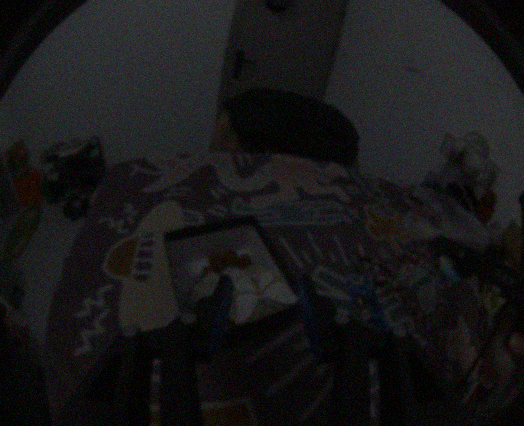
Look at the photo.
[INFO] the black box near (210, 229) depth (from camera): 212 mm
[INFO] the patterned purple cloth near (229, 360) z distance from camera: 162 mm
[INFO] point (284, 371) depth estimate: 161 mm
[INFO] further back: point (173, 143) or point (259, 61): point (173, 143)
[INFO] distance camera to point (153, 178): 343 mm
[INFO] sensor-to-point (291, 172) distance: 427 mm
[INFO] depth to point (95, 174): 1171 mm
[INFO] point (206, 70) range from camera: 1093 mm
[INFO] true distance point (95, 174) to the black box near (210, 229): 1685 mm
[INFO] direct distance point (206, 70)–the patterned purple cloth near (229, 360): 1626 mm
